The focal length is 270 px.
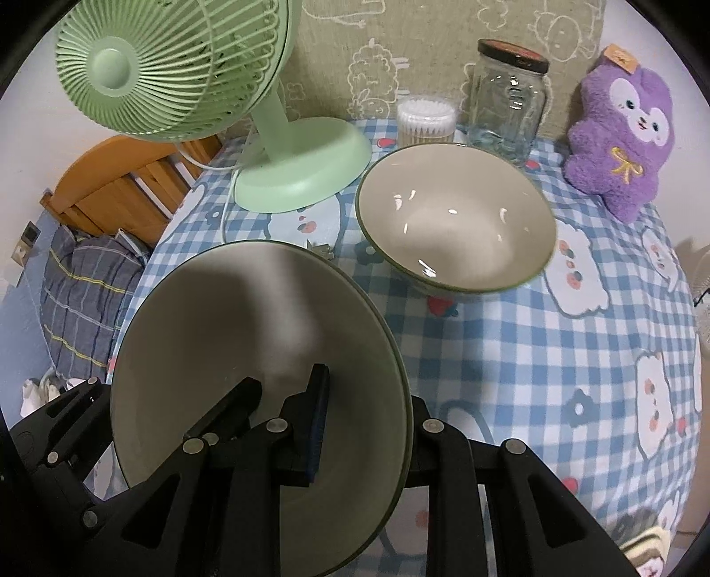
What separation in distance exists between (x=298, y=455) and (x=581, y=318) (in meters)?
0.230

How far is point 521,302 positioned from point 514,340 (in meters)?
0.032

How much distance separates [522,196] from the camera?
0.151 m

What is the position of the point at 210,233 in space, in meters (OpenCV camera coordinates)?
(-0.155, -0.078, 0.262)

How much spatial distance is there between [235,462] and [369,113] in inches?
15.52

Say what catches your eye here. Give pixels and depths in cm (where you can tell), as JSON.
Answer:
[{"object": "bowl", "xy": [249, 337], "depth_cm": 12.8}, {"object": "glass jar", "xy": [508, 98]}, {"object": "purple plush toy", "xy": [621, 142]}, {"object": "cotton swab tub", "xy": [426, 122], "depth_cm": 18.8}, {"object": "green desk fan", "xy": [302, 164], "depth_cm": 25.6}]

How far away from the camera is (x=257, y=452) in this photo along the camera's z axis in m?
0.065

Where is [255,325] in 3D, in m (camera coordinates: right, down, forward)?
(-0.046, 0.010, 0.124)

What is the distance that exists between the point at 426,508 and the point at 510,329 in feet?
0.450

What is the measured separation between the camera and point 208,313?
0.116 metres

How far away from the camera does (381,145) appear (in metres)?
0.280

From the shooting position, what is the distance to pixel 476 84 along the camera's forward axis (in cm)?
17.8

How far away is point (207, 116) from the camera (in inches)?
5.54

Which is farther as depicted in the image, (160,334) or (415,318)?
(415,318)

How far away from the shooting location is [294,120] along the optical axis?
32.9 centimetres

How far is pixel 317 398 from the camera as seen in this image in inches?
3.67

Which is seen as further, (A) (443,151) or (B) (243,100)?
(A) (443,151)
